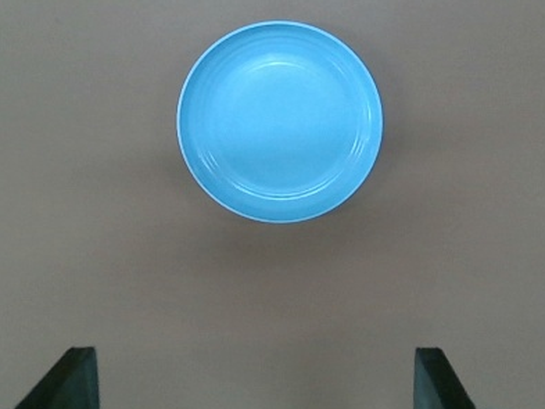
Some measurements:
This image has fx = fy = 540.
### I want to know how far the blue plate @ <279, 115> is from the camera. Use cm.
approx. 53.5 cm

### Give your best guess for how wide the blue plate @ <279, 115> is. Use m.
approx. 0.196 m

